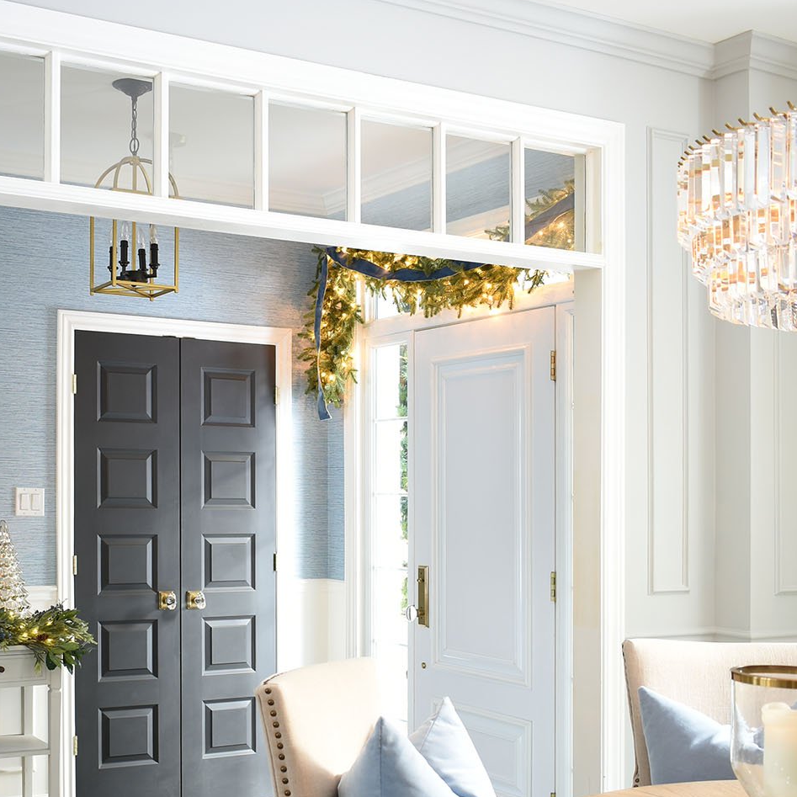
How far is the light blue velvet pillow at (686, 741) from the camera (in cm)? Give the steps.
Edges: (653, 689), (653, 785)
Physical span ≈ 22.7 cm
Span in pixels = 785 − 689 = 96 px
Focal length ≈ 1190 px
Distance = focal length × physical span / span in pixels = 1190 × 22.7 / 96 = 281.4 cm
